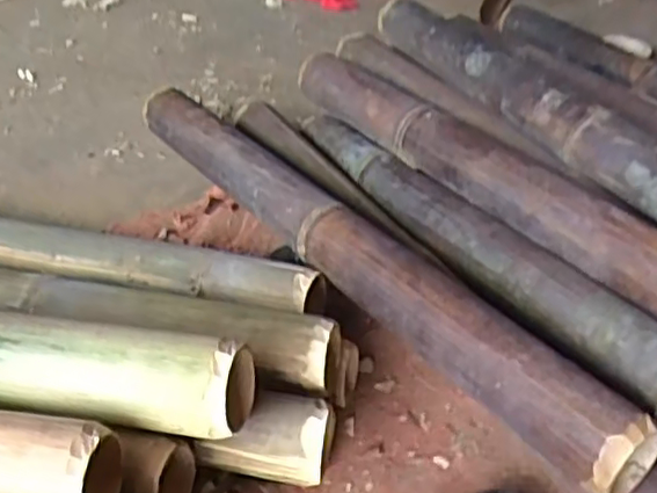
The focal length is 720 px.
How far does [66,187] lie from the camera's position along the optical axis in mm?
868

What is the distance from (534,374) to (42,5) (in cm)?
117.9

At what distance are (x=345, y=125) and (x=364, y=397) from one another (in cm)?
33.6

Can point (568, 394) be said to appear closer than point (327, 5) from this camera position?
Yes

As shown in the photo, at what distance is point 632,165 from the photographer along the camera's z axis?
57.5cm

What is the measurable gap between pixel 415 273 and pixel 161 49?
0.77m

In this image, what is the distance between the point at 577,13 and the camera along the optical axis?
108.6 centimetres

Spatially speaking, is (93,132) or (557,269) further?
(93,132)

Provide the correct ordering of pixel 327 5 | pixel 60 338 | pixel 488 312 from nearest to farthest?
pixel 60 338 < pixel 488 312 < pixel 327 5

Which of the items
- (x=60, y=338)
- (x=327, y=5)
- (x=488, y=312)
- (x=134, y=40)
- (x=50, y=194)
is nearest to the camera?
(x=60, y=338)

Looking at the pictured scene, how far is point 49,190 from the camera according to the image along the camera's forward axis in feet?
2.81

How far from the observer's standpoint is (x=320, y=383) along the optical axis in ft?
1.66

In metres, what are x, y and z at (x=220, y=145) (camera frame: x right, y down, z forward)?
(-0.110, -0.103, 0.734)

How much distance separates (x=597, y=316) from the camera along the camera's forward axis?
1.707ft

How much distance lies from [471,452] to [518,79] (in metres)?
0.35

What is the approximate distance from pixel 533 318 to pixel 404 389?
0.12 m

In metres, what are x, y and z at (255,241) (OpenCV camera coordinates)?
(-0.075, -0.005, 0.745)

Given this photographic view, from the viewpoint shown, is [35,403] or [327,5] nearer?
[35,403]

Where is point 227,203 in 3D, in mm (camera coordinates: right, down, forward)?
(-110, -47, 790)

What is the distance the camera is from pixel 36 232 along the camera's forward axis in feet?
2.22

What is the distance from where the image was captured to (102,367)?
1.376 ft

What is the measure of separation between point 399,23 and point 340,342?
0.44 m

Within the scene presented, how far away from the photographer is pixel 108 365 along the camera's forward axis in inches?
16.50
